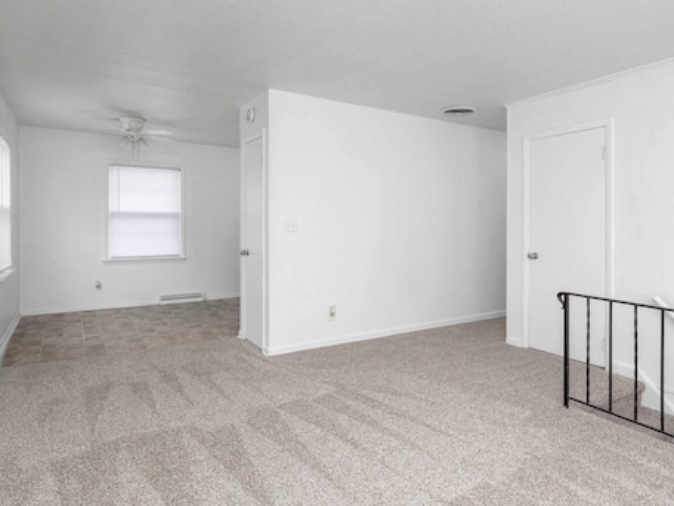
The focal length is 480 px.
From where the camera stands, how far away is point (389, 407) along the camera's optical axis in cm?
312

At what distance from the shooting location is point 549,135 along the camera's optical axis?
413cm

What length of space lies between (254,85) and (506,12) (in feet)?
7.71

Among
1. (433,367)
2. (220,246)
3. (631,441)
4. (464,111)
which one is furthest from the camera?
(220,246)

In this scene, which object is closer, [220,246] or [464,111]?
[464,111]

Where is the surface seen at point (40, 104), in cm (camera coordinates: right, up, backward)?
(-306, 156, -530)

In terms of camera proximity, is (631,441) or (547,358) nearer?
(631,441)

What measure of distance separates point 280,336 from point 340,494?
2.46 meters

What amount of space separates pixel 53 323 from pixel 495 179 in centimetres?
564

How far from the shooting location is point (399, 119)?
201 inches

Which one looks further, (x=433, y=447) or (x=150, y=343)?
(x=150, y=343)

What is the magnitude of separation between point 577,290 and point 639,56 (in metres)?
1.90

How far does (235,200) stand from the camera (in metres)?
7.87

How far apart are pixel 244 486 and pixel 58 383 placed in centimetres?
226

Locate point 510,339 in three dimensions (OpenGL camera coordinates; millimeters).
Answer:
(1720, -851, -4637)

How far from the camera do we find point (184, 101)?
16.2 feet

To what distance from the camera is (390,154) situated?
16.7ft

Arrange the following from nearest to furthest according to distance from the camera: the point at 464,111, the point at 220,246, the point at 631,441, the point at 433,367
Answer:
the point at 631,441, the point at 433,367, the point at 464,111, the point at 220,246

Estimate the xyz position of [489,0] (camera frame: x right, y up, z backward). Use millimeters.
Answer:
(824, 1357, -2467)

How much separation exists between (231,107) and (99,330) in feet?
9.50

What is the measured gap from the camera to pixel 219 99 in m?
4.84

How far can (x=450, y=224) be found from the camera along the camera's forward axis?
5.50 m

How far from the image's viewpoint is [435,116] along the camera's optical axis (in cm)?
516
